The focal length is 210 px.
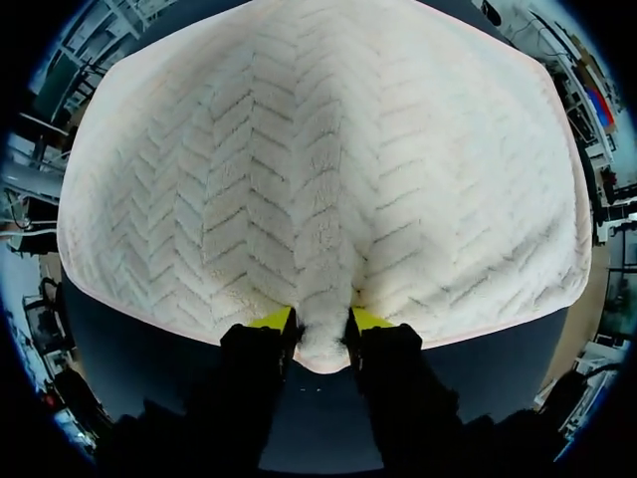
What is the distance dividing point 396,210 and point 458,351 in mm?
98

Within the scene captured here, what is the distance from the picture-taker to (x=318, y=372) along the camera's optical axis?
0.304 feet

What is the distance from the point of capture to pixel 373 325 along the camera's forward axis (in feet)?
0.26

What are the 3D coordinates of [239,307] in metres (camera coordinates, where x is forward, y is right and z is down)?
(0.099, -0.044, 0.037)

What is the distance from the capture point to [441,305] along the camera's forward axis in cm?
9.4

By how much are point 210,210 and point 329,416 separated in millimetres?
145

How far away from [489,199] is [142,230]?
22.6 centimetres

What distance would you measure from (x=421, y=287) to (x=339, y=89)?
11.7 centimetres

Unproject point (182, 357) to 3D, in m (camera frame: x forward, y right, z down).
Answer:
(0.103, -0.098, 0.084)

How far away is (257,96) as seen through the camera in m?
0.10

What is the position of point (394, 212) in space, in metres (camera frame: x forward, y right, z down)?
(0.100, 0.035, -0.012)

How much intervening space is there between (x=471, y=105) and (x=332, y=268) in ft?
0.50

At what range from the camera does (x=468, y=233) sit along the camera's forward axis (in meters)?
0.10

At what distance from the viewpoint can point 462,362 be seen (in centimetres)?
9.6

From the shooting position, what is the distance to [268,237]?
103 mm

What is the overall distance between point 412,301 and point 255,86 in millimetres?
158

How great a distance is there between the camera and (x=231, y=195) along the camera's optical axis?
0.341 feet

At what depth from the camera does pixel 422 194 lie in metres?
0.10
